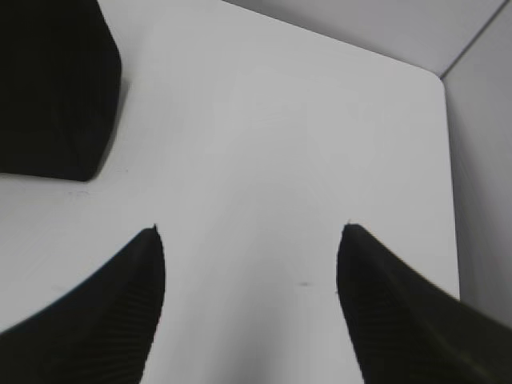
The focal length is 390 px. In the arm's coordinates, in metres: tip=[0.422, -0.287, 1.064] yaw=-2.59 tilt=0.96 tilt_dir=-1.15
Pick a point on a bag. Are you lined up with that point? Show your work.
Bag: pixel (56, 88)
Where the gripper would land, going straight down: (192, 356)
Gap right in the picture ≈ -0.130 m
Gap up in the picture ≈ 0.188 m
Picture right, in the arm's axes = (cos(yaw), sin(yaw)) = (cos(-2.59), sin(-2.59)) = (-0.852, -0.524)
Picture up, in the arm's axes = (-sin(yaw), cos(yaw)) = (0.524, -0.852)
Move = gap right × picture right + gap up × picture up = -0.130 × (-0.852, -0.524) + 0.188 × (0.524, -0.852) = (0.209, -0.092) m
Goal = tip + move = (0.422, -0.287) + (0.209, -0.092) = (0.631, -0.379) m
Length of the move = √(0.209² + (-0.092)²) = 0.228 m
Lined up (within 0.02 m)? 0.228 ≥ 0.02, so no
